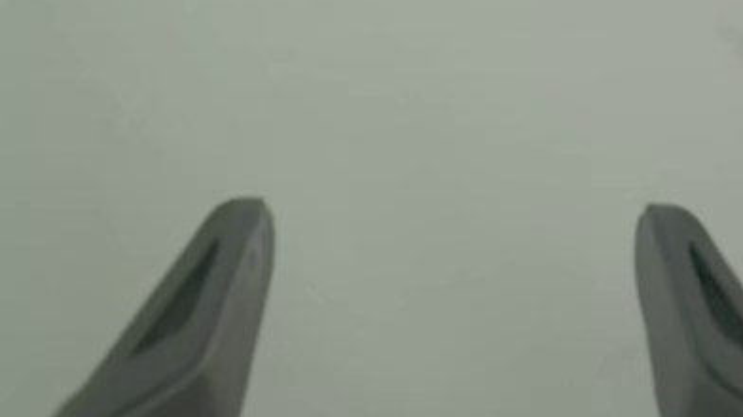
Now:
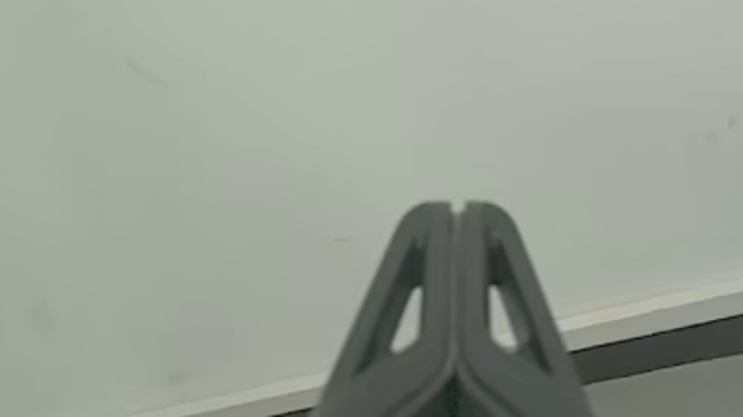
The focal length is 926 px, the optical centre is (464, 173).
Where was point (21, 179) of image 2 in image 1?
out of view
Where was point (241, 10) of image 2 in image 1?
[230, 106]
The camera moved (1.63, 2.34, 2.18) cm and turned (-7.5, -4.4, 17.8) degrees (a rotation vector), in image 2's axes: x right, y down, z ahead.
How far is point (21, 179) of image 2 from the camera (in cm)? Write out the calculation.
Same point in image 1: out of view, so can't triangulate
Estimated depth ≈ 69.7 cm
